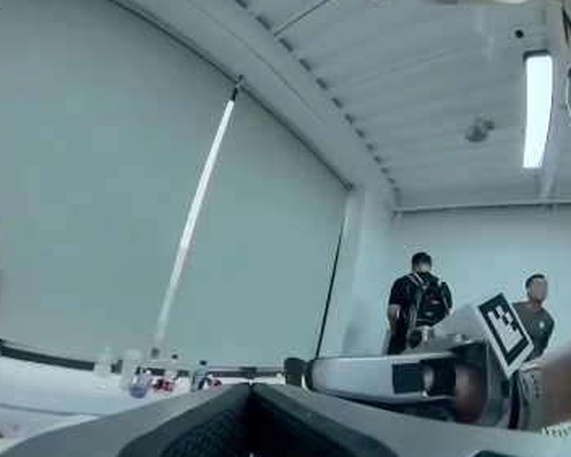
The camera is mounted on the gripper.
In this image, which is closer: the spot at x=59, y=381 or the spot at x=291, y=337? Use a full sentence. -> Measured from the camera, the closer of the spot at x=59, y=381 and the spot at x=291, y=337 is the spot at x=59, y=381.
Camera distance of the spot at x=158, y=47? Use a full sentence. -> From the lens, the spot at x=158, y=47 is about 1.46 m away.
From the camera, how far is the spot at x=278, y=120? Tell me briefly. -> The depth of the spot at x=278, y=120 is 2.32 m.
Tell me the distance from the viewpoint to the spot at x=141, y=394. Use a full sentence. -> The distance from the camera to the spot at x=141, y=394 is 0.94 m.
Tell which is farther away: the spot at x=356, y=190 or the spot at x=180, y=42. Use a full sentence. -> Between the spot at x=356, y=190 and the spot at x=180, y=42, the object deeper in the scene is the spot at x=356, y=190.
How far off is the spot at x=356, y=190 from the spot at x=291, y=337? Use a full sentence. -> Measured in 3D, the distance from the spot at x=291, y=337 to the spot at x=356, y=190 is 2.03 m.
